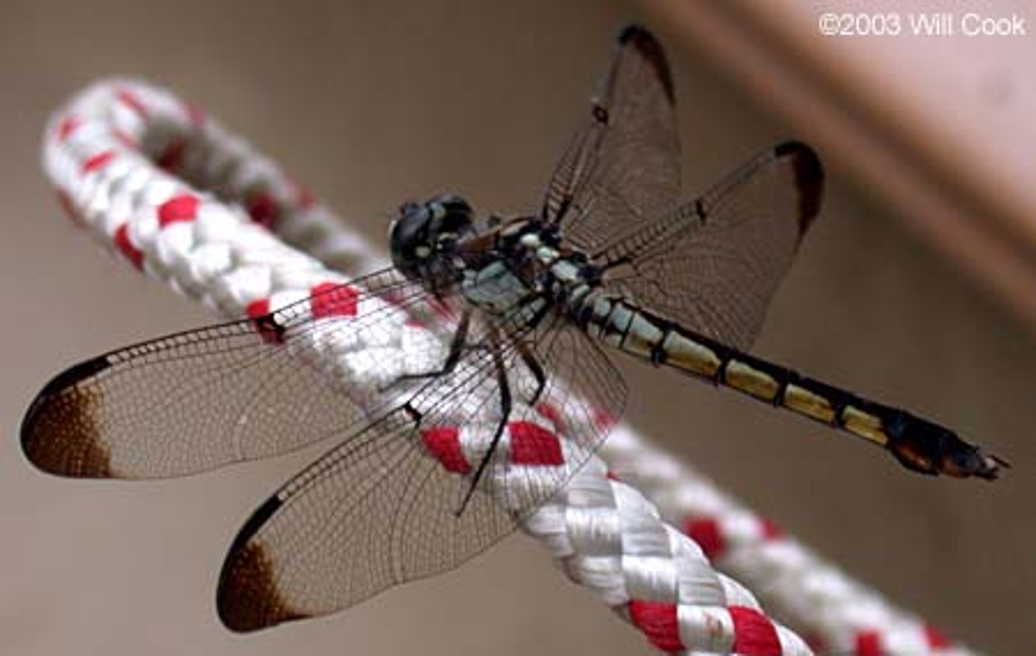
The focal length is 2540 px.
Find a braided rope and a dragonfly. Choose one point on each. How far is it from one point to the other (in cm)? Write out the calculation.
Braided rope: pixel (272, 275), depth ~ 21.9 cm
Dragonfly: pixel (477, 360), depth ~ 22.2 cm
Gap across the image ~ 1.9 cm
Depth gap = 22.2 - 21.9 = 0.3 cm
Total distance = sqrt(gap across the image**2 + depth gap**2) = sqrt(1.9**2 + 0.3**2) = 1.9 cm
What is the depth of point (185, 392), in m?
0.219
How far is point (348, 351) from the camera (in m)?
0.214
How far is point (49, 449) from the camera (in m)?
0.212
